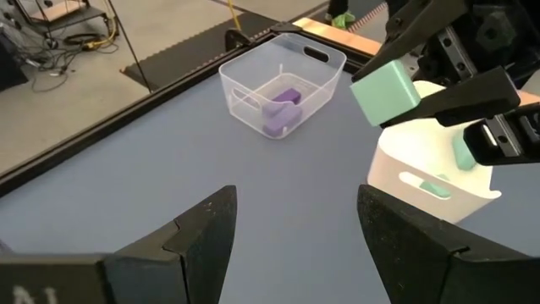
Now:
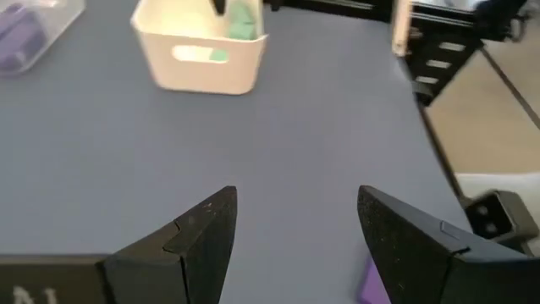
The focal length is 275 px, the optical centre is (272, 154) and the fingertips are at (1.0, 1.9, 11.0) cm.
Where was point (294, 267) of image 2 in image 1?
out of view
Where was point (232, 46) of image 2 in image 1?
[459, 192]
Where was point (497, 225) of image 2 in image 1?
out of view
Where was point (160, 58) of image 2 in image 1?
[385, 172]
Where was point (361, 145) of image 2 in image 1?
out of view
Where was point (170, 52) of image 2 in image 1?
[398, 174]
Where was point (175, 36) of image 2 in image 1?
[408, 165]
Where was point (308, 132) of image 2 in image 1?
out of view
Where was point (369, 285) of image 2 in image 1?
out of view
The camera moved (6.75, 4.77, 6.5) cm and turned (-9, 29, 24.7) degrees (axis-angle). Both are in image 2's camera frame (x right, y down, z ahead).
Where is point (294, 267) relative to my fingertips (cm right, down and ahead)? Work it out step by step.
Same point in image 1: out of view, so can't triangulate
Depth ≈ 22.8 cm
Right of the camera = (x - centre x) × depth / focal length = (294 - 272) × 22.8 / 275 = 1.8 cm
Down from the camera = (y - centre y) × depth / focal length = (267 - 154) × 22.8 / 275 = 9.4 cm
From the fingertips = (right, down, depth) - fingertips = (1.8, 9.4, 22.8) - (1.0, 1.9, 11.0) = (0.8, 7.5, 11.8) cm
Is that point where the fingertips would close? no
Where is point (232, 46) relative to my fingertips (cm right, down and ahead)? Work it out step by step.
Same point in image 1: (459, 192)
Lens distortion: small
Corrected for the turn = (459, 192) rotated by (9, -29, -24.7) degrees = (292, 105)
Disparity in x = 292 - 232 = 60 px
Pixels from centre = 292 - 272 = 20 px
Depth = (focal length × move right - pixels from centre × move ahead) / disparity = (275 × 6.75 - 20 × 6.5) / 60 = (1856.25 - 130) / 60 = 1726.25 / 60 = 28.8 cm
Right of the camera = (x - centre x) × depth / focal length = (232 - 272) × 28.8 / 275 = -4.2 cm
Down from the camera = (y - centre y) × depth / focal length = (46 - 154) × 28.8 / 275 = -11.3 cm
From the fingertips = (right, down, depth) - fingertips = (-4.2, -11.3, 28.8) - (1.0, 1.9, 11.0) = (-5.2, -13.2, 17.8) cm
Is that point where the fingertips would close? no
